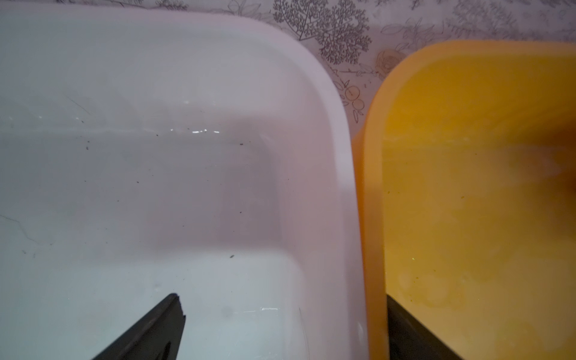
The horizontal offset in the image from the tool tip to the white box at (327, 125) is 0.020 m right.
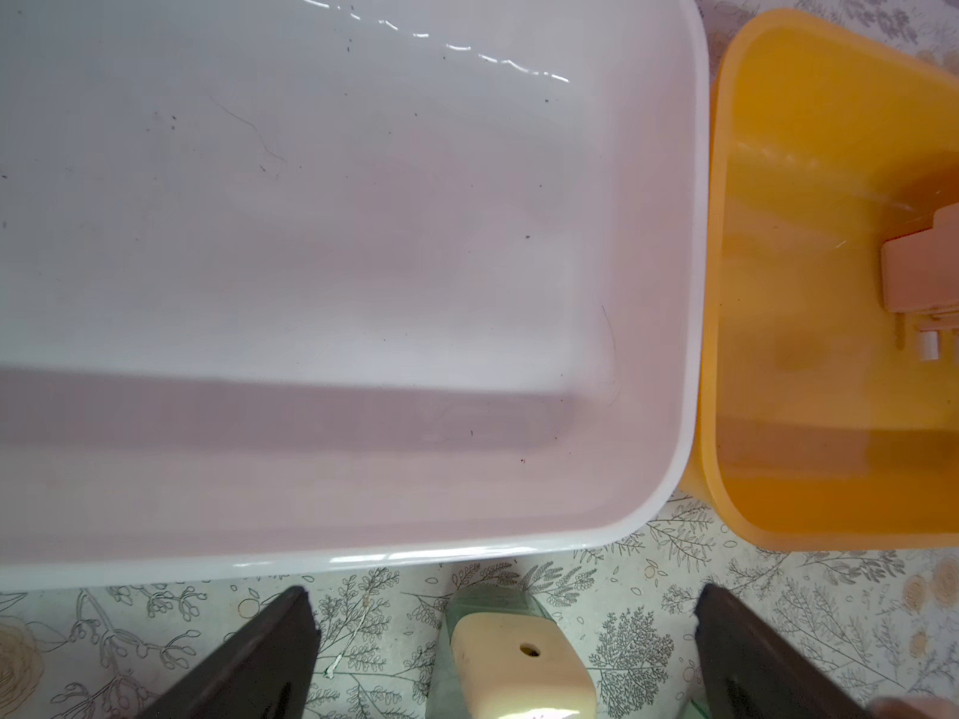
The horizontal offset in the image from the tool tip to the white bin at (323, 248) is 0.093 m left.
